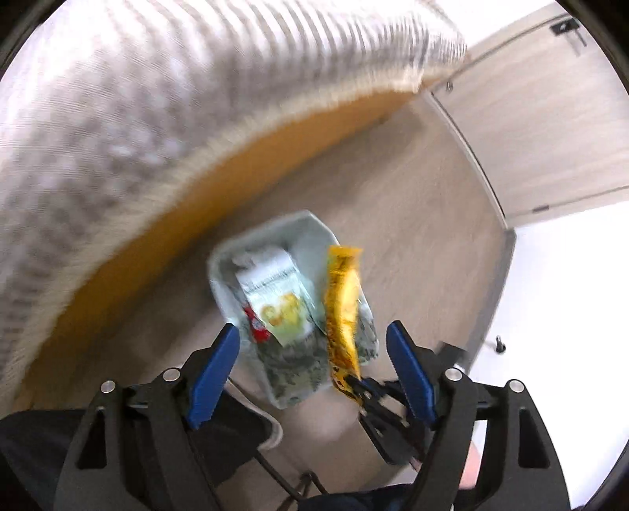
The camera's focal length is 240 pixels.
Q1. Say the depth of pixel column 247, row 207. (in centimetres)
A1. Pixel column 247, row 207 lies at roughly 51.4 cm from the camera.

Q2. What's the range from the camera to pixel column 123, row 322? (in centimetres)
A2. Pixel column 123, row 322 appears at a camera distance of 38.7 cm.

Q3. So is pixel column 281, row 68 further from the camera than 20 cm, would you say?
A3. no

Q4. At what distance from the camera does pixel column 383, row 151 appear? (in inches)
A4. Pixel column 383, row 151 sits 27.9 in from the camera.

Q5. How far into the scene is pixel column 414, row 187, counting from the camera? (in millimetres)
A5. Pixel column 414, row 187 has a depth from the camera of 743 mm.

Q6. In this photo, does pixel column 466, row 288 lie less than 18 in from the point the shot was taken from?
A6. no

